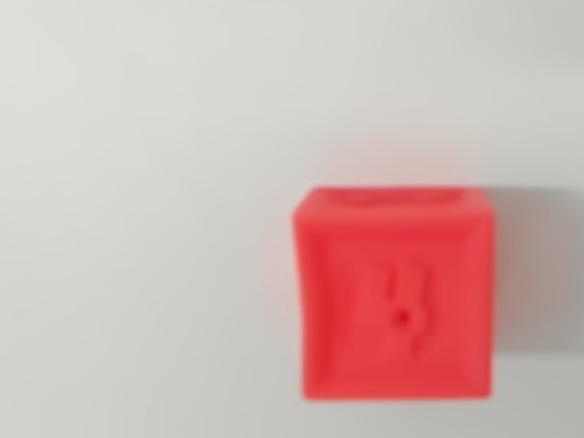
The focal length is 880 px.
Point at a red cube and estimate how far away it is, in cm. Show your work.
Position in the image: (393, 259)
Edge pixels: (303, 293), (492, 293)
Size in pixels = 492 - 303 = 189 px
True size ≈ 5.2 cm
Depth = focal length · true size / size in pixels = 880 · 5.2 / 189 = 24.2 cm
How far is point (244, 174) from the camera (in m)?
0.28
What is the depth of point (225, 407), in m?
0.30
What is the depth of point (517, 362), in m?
0.29
